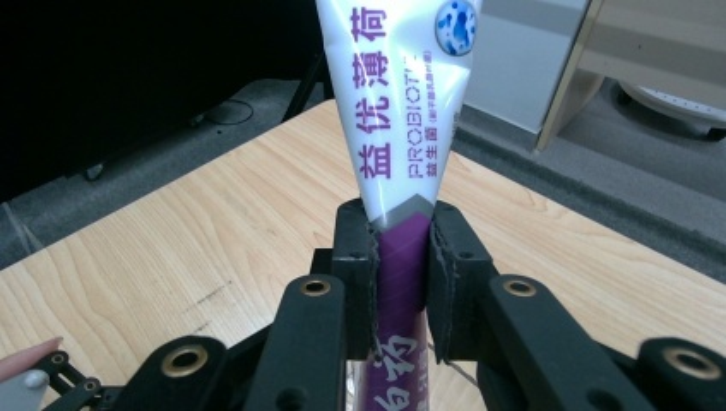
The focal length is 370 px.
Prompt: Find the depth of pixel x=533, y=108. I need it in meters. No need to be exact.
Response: 1.3m

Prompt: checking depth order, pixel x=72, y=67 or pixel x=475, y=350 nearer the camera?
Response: Pixel x=475, y=350

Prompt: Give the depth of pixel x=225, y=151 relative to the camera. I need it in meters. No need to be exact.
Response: 1.4m

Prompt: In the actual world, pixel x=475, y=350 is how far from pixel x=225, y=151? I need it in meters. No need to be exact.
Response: 1.5m

